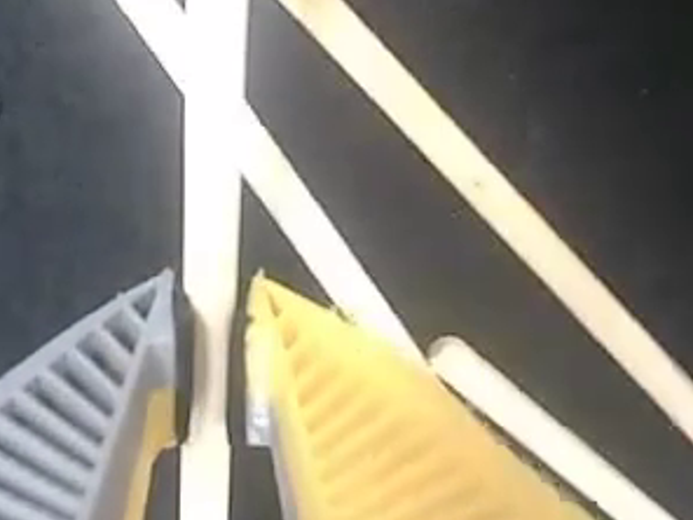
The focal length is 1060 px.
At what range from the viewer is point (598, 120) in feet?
0.479

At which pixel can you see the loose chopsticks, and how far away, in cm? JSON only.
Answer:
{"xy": [523, 237], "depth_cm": 15.0}

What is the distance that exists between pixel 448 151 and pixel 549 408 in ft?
0.142

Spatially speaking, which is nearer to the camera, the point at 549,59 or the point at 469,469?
the point at 469,469

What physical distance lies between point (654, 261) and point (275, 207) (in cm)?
5.6

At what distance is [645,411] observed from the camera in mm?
164

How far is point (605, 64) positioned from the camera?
0.470 ft

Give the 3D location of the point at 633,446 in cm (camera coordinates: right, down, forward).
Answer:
(4.3, 2.8, 16.6)

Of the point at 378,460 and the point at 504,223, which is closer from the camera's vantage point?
the point at 378,460

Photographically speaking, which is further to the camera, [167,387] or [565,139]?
[565,139]

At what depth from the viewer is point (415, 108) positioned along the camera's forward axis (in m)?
0.141

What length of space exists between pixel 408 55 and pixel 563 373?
0.054 m

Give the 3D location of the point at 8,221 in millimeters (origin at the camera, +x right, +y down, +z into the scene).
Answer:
(-44, -5, 136)

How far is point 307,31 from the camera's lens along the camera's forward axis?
0.135 metres

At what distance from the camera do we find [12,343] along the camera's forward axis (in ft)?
0.467

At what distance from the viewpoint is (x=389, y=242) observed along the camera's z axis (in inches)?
5.81

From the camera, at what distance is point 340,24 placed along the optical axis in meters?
0.135

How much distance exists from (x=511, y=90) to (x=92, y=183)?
57 mm
